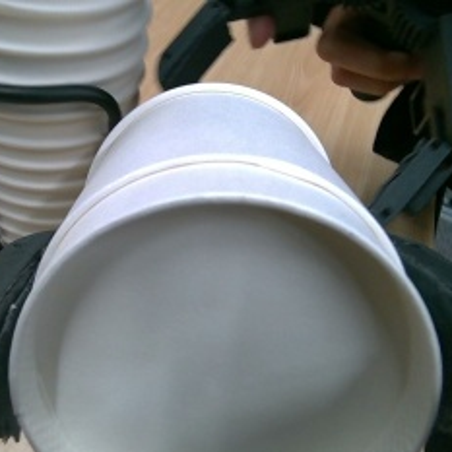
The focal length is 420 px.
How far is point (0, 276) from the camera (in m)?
0.08
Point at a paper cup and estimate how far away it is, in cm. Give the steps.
Location: (226, 338)
Edges: (37, 274), (404, 274)
Size in pixels = 404 - 37 = 367 px
Physical size: about 5.5 cm
Distance = focal length * physical size / size in pixels = 420 * 5.5 / 367 = 6.3 cm
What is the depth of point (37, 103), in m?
0.15
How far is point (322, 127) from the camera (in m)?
0.37
